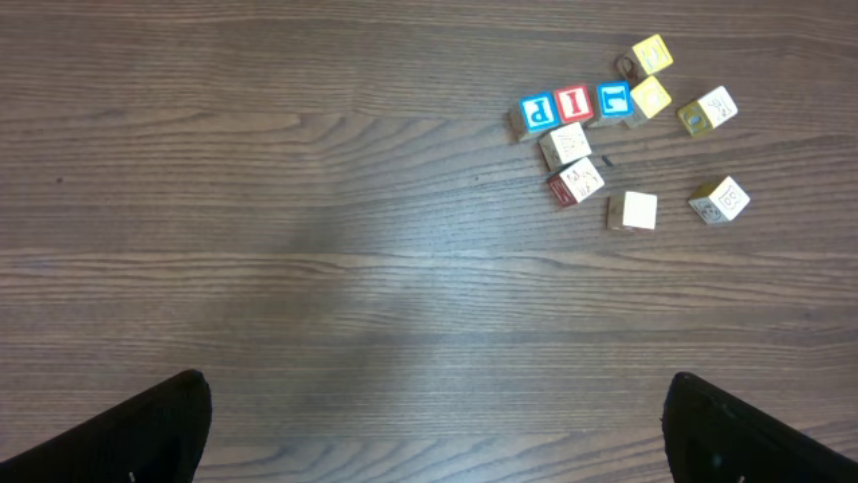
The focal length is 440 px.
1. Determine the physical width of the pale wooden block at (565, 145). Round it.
Approximately 4cm
